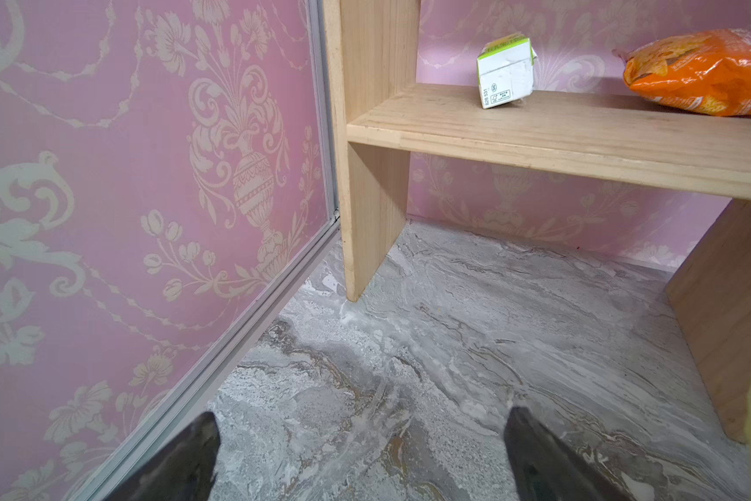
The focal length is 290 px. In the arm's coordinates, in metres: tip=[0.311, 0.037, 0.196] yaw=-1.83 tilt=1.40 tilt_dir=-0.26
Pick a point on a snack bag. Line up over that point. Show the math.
Snack bag: at (689, 82)
Where the gripper would land: below the picture
Error right in the picture ≈ 0.262 m
Error up in the picture ≈ 0.219 m
Picture right, in the arm's axes = (cos(yaw), sin(yaw)) = (cos(-1.83), sin(-1.83)) = (-0.256, -0.967)
Picture up, in the arm's axes = (-sin(yaw), cos(yaw)) = (0.967, -0.256)
Move = error right × picture right + error up × picture up = 0.262 × (-0.256, -0.967) + 0.219 × (0.967, -0.256) = (0.145, -0.309) m
Target = tip + move = (0.311, 0.037) + (0.145, -0.309) = (0.456, -0.272) m
Distance to move = √(0.145² + (-0.309)²) = 0.341 m
Lined up before the move (within 0.02 m)? 0.341 ≥ 0.02, so no
